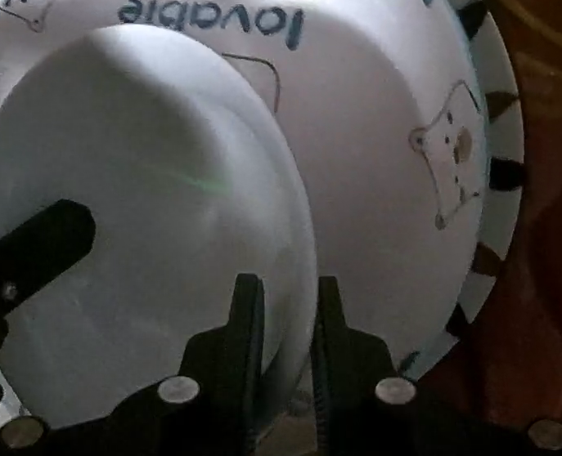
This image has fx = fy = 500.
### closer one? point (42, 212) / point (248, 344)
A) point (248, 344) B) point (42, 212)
A

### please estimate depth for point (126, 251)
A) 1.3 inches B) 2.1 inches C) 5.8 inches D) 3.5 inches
C

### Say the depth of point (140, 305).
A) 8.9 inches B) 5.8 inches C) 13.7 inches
B

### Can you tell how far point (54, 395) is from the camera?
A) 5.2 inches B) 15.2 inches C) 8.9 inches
A

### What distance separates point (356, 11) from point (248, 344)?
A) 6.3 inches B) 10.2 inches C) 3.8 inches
C

